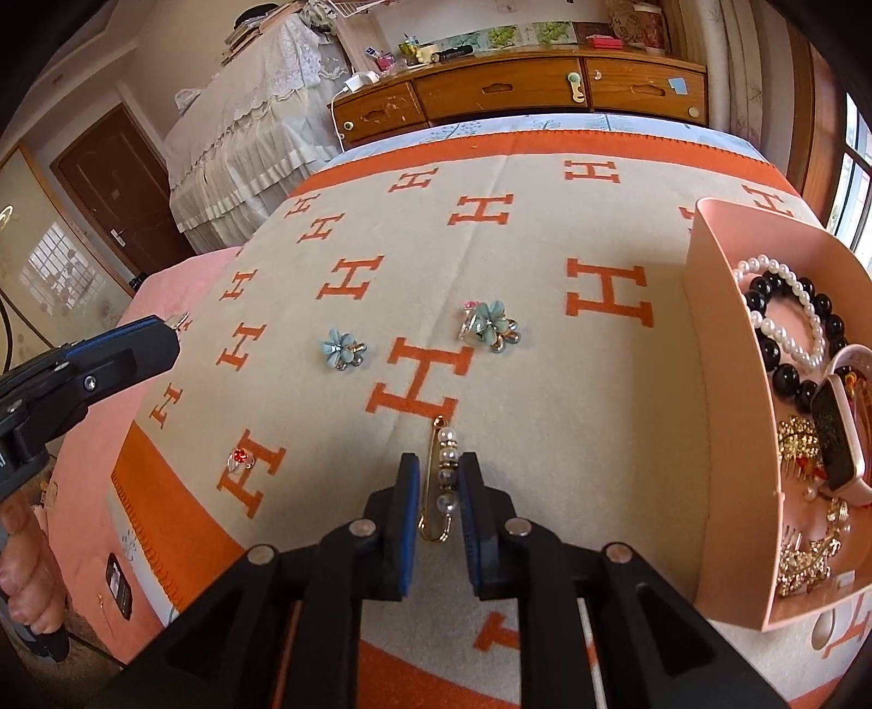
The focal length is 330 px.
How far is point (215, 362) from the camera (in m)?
0.242
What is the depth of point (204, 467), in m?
0.181
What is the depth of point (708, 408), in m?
0.105
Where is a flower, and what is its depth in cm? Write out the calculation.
Pixel: (337, 348)
Endpoints: (336, 367), (339, 332)
Apparent span = √((339 − 336)² + (367 − 332)²) = 35 px
Physical span ≈ 1.9 cm
Depth = focal length × physical span / apparent span = 330 × 1.9 / 35 = 17.9 cm
